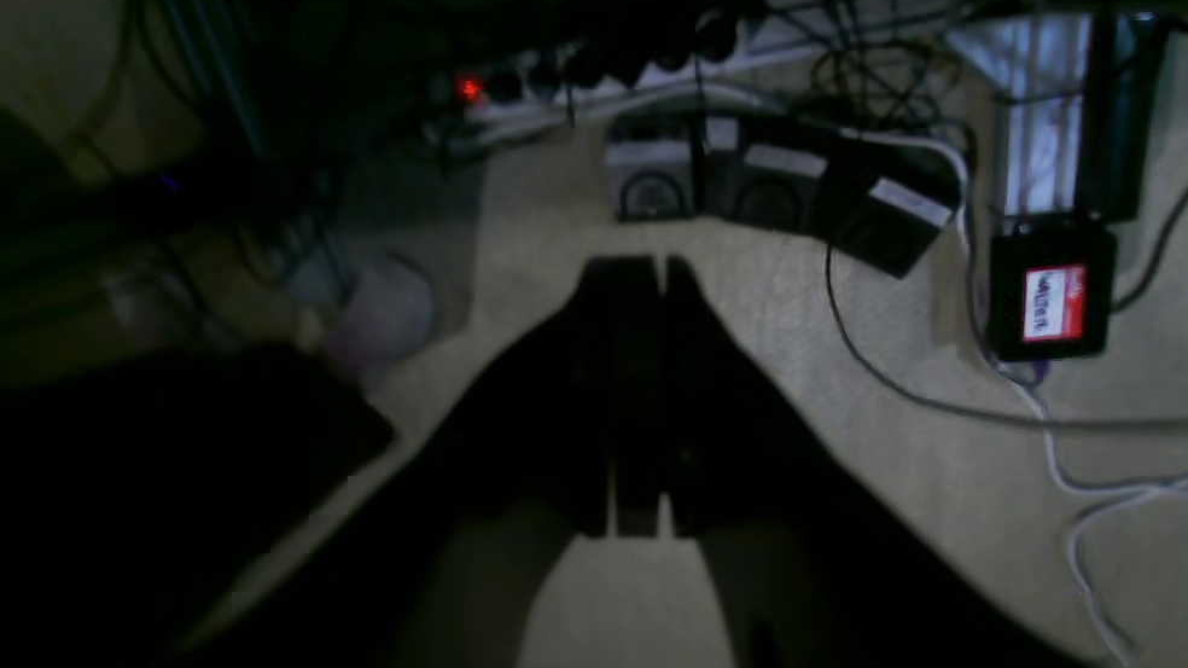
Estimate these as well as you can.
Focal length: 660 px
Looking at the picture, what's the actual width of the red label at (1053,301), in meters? Something like 0.054 m.
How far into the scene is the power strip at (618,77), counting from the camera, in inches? It's about 24.2 in away.
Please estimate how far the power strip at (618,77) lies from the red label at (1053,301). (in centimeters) 46.2 cm
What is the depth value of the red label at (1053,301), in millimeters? I'd estimate 619 mm.
